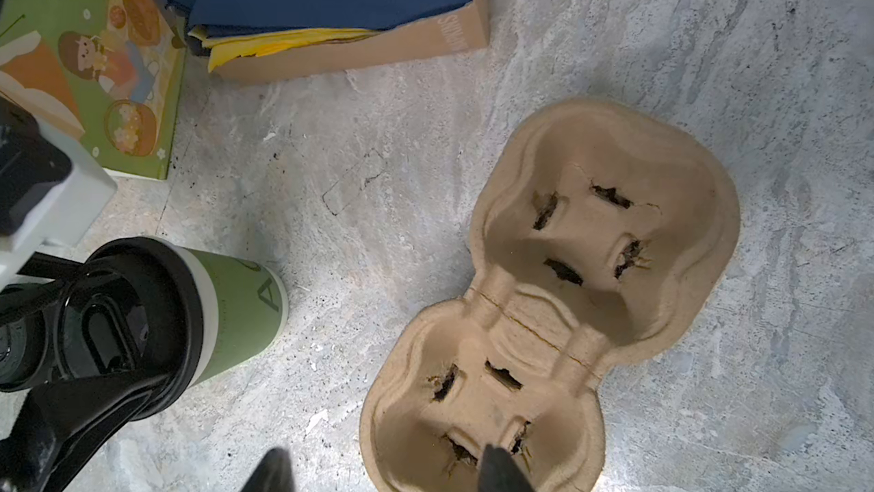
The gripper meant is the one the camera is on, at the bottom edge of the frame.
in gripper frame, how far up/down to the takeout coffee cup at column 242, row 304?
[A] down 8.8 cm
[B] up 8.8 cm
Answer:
A
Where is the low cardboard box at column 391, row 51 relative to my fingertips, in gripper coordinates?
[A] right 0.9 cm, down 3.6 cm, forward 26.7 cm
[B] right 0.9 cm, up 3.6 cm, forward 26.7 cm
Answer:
B
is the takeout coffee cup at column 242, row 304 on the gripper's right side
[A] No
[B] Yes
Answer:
A
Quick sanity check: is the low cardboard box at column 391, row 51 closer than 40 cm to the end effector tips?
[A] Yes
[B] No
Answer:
A
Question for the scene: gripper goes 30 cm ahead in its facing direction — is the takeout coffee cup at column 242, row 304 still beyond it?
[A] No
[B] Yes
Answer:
A
